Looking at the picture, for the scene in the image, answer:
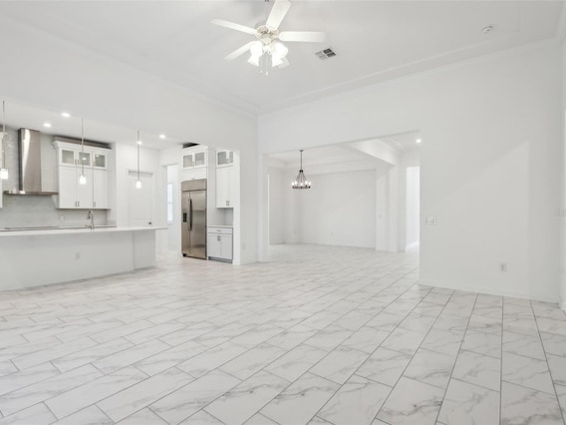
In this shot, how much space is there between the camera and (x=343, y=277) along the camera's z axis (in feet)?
18.3

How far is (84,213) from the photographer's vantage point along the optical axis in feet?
26.2

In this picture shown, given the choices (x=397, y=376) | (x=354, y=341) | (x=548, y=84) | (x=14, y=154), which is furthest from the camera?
(x=14, y=154)

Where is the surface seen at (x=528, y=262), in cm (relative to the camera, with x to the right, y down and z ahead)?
(343, 71, 424)

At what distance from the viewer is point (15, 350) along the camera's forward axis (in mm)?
2536

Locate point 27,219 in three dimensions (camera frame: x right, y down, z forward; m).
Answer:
(-6.25, 0.18, 6.94)

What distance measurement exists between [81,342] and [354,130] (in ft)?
17.3

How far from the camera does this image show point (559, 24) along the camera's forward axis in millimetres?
3740

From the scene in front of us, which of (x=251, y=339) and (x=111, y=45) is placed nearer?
(x=251, y=339)

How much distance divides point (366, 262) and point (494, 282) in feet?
9.95

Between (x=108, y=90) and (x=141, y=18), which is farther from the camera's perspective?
(x=108, y=90)

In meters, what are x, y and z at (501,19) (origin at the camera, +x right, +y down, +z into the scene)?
(2.67, -2.36, 3.70)

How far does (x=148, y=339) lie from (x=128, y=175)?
6.89 metres

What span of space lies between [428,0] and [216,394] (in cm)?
433

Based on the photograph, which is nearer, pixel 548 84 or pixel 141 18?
pixel 141 18

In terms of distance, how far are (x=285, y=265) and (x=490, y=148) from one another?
4.43 metres

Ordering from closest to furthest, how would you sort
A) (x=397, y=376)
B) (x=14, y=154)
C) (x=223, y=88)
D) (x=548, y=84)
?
1. (x=397, y=376)
2. (x=548, y=84)
3. (x=223, y=88)
4. (x=14, y=154)

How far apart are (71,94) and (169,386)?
4033mm

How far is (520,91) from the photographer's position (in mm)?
4294

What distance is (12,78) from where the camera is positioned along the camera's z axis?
3.46m

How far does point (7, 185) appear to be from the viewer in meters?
6.63

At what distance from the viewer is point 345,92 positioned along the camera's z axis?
18.9 feet

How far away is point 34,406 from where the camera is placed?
1.78m
